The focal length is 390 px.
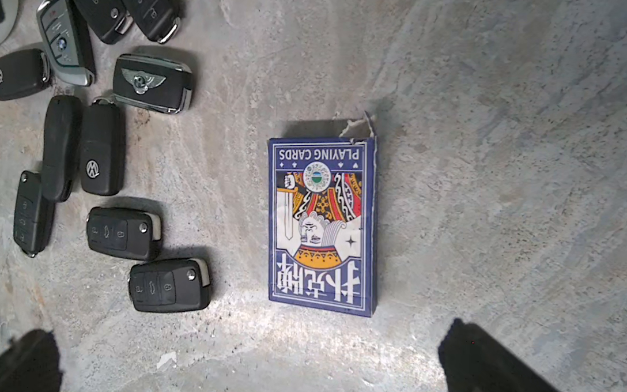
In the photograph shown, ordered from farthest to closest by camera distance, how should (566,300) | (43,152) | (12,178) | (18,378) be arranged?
(12,178) > (43,152) > (566,300) > (18,378)

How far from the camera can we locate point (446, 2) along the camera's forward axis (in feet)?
0.727

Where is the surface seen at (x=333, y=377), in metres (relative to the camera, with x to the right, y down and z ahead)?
(0.010, 0.099, 0.239)

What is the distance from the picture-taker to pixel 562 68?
21.1cm

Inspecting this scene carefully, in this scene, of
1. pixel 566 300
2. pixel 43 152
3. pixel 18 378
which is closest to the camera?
pixel 18 378

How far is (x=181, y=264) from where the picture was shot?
251 mm

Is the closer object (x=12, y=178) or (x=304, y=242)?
(x=304, y=242)

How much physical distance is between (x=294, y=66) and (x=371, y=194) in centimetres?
9.0

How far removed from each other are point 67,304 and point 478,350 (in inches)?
12.33

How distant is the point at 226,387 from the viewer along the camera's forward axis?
256 millimetres

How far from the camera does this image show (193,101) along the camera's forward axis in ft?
0.855

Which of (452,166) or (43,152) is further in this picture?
(43,152)

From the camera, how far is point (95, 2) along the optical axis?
0.259m

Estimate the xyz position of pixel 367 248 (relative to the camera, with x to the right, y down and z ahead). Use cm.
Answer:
(2.7, 2.5, 21.6)

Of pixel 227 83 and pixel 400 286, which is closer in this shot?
pixel 400 286

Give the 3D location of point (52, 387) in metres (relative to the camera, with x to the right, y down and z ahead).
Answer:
(-0.059, 0.040, 0.081)

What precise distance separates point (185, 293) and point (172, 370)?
6.0 cm

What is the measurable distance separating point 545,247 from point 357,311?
0.311 feet

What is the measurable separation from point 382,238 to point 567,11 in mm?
136

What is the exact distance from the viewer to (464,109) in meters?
0.221

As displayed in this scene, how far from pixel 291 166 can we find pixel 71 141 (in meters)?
0.183

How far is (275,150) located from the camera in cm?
22.6

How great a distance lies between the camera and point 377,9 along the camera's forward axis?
22.9 cm
